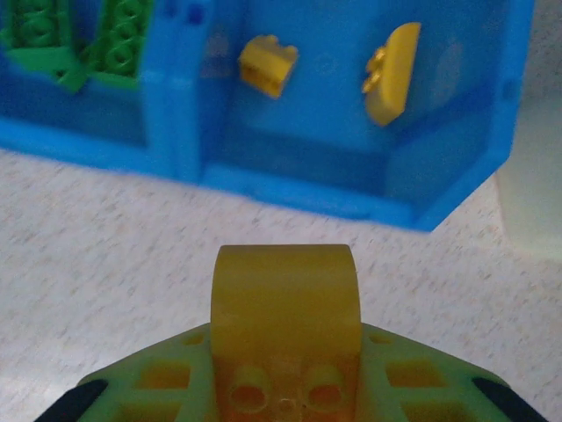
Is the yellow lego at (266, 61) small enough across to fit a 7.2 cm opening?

yep

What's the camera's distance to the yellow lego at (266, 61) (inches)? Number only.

8.7

